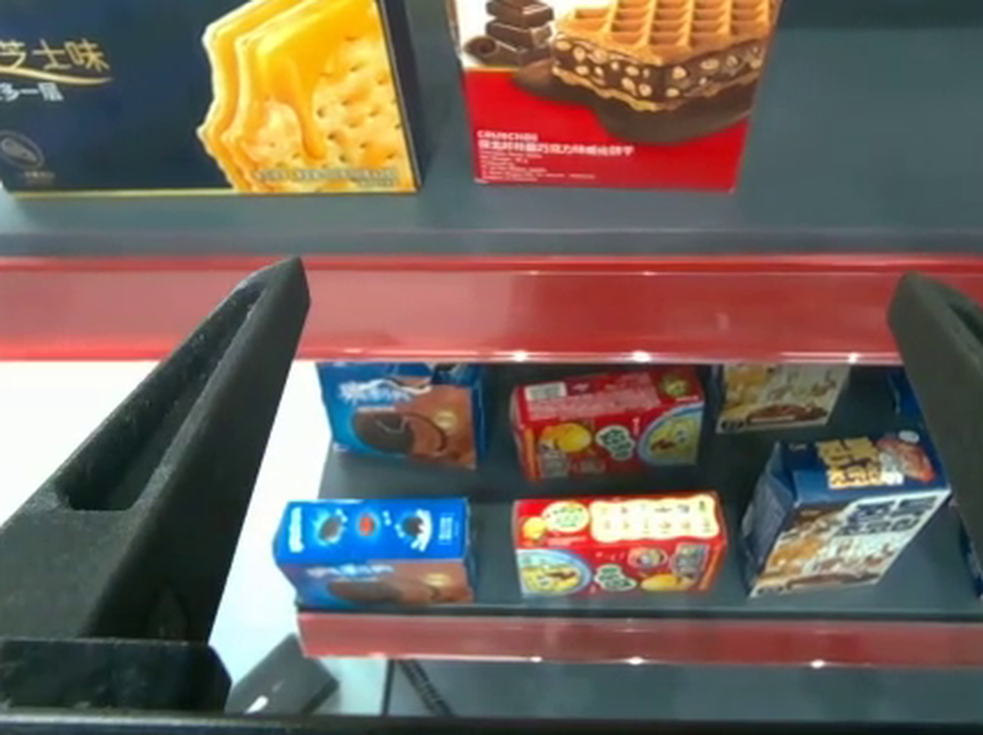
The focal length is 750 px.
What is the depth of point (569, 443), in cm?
55.3
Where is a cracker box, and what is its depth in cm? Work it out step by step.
Location: (601, 543)
Edge pixels: (517, 549), (725, 541)
Size in pixels = sqrt((725 - 517)^2 + (549 - 541)^2) = 208 px
Actual size ≈ 13.3 cm
Depth = focal length * actual size / size in pixels = 750 * 13.3 / 208 = 48.0 cm
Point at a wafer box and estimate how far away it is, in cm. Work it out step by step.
Location: (612, 5)
Edge pixels: (459, 51), (766, 51)
Size in pixels = 766 - 459 = 307 px
Actual size ≈ 8.8 cm
Depth = focal length * actual size / size in pixels = 750 * 8.8 / 307 = 21.5 cm
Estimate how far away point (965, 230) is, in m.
0.23
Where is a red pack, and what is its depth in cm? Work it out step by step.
Location: (601, 424)
Edge pixels: (517, 432), (702, 415)
Size in pixels = sqrt((702 - 517)^2 + (432 - 415)^2) = 186 px
Actual size ≈ 13.4 cm
Depth = focal length * actual size / size in pixels = 750 * 13.4 / 186 = 54.0 cm
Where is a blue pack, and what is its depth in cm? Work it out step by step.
Location: (367, 552)
Edge pixels: (276, 554), (468, 554)
Size in pixels = 468 - 276 = 192 px
Actual size ≈ 12.6 cm
Depth = focal length * actual size / size in pixels = 750 * 12.6 / 192 = 49.2 cm
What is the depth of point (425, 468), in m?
0.59
